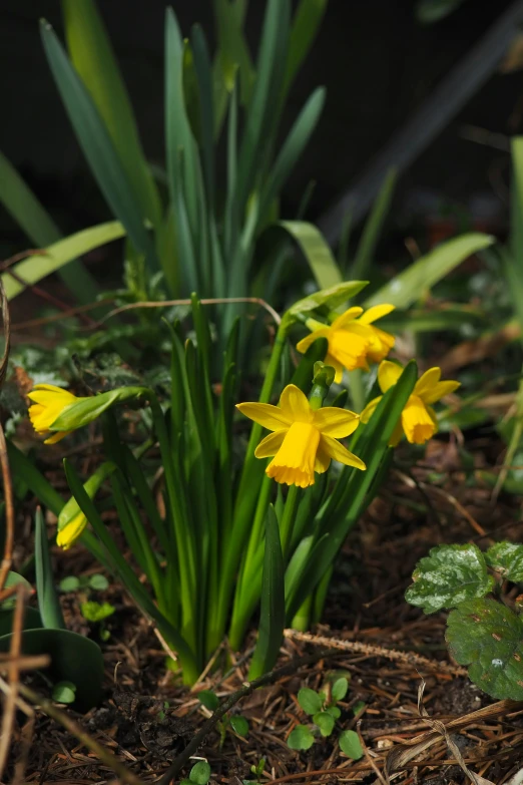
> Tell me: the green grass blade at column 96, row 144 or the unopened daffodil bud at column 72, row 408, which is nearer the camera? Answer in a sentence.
The unopened daffodil bud is closest.
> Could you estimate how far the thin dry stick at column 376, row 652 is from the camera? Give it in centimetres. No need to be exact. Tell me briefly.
Looks like 47 cm.
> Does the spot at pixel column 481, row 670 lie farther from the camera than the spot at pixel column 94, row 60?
Nope.
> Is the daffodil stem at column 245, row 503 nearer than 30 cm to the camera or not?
Nope.
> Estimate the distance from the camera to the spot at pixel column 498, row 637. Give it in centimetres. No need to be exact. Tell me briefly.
Somewhere near 42 cm.
